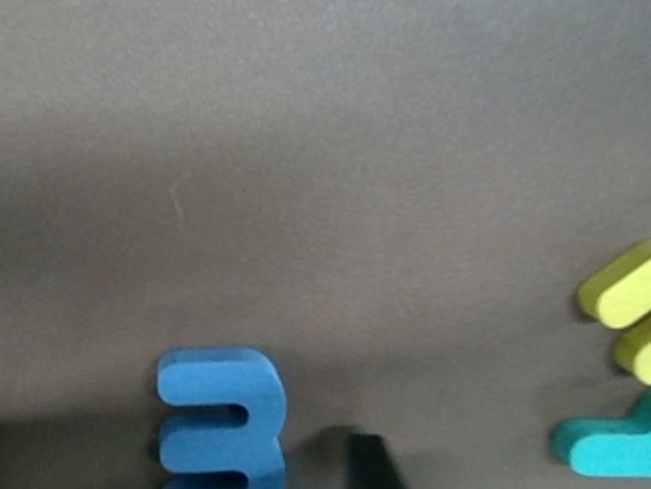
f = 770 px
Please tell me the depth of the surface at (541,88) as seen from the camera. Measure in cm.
It's 14.9 cm away.
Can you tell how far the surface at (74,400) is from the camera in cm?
I'd say 14.6 cm.
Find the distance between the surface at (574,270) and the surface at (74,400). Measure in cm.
About 10.1 cm.
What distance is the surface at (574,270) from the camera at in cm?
15.9 cm, roughly.
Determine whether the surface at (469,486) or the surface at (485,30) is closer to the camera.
The surface at (485,30).
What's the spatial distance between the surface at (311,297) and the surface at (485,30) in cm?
Best guess: 6.0 cm.
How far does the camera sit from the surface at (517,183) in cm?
I'd estimate 15.3 cm.
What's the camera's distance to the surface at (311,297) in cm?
The depth is 15.1 cm.
